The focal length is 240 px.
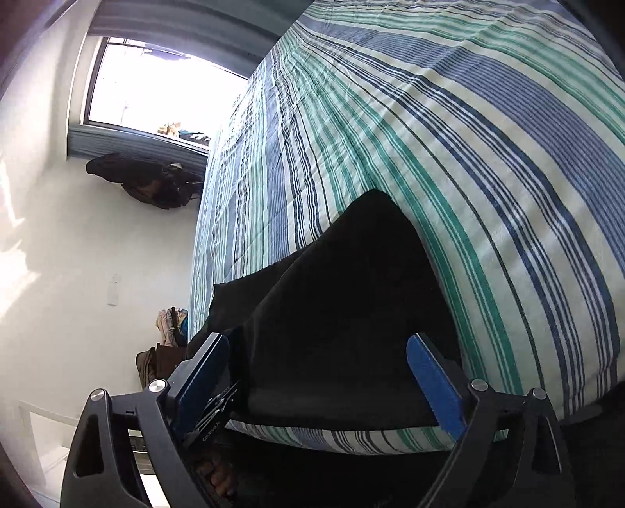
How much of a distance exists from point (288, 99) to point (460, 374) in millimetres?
650

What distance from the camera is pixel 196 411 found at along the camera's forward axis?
0.236 ft

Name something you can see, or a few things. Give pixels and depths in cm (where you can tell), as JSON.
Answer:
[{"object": "window", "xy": [156, 90]}, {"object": "pants", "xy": [344, 296], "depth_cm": 18.4}, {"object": "dark bag", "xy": [144, 183], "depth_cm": 192.0}]

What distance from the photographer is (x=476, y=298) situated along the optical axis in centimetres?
12.2

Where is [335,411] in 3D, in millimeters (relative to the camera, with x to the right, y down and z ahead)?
(16, 118, 175)

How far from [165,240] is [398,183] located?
8.368ft

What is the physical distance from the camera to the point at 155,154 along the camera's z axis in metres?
2.060

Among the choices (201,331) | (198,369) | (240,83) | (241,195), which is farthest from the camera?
(240,83)

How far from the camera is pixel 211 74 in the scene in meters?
1.930

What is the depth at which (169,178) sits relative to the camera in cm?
204.9

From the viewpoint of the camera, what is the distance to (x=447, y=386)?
0.071 meters

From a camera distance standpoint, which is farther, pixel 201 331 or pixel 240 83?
pixel 240 83

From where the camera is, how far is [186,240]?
7.593 ft

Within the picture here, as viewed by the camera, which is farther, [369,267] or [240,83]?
[240,83]

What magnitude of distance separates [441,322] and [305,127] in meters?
0.388

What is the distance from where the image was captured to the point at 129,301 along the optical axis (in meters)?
1.644

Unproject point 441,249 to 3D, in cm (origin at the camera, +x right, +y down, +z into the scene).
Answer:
(8.6, -1.3, 14.9)

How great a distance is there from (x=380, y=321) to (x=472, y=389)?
9.8cm
